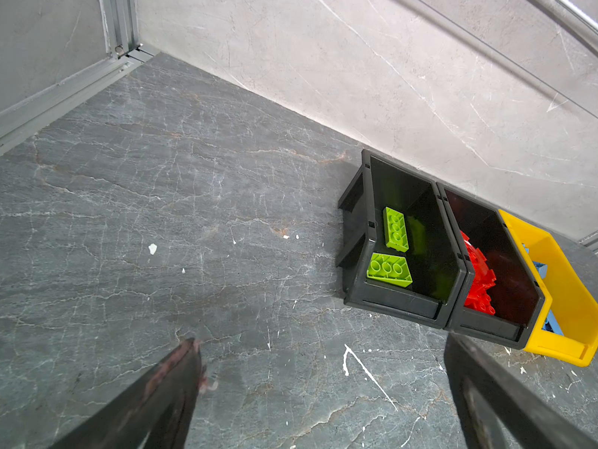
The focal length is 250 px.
1. Moving the yellow bin at pixel [582, 320] the least distance sideways to touch a side border, which border, right or left, would it touch?
A) right
B) left
A
2. To make the centring error on the yellow bin at pixel [582, 320] worse, should the camera be rotated left or right?
A) right
B) left
B
